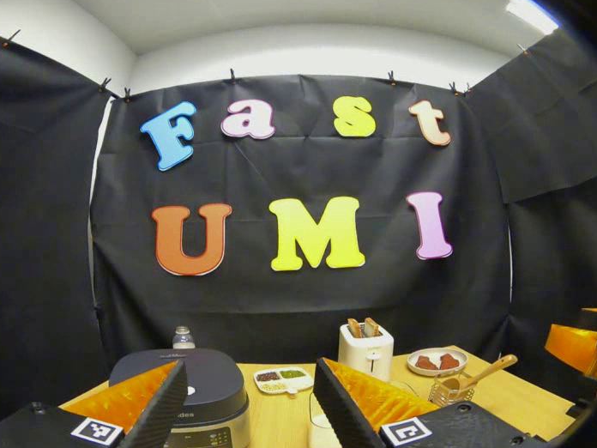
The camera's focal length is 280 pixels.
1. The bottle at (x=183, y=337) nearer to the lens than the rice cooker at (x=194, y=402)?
Nope.
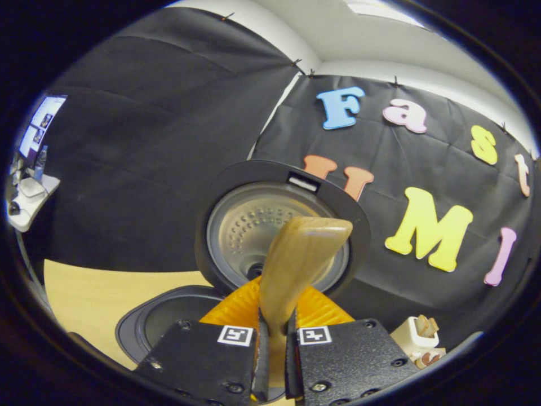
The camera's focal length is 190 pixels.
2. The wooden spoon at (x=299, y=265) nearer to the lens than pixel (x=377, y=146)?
Yep.
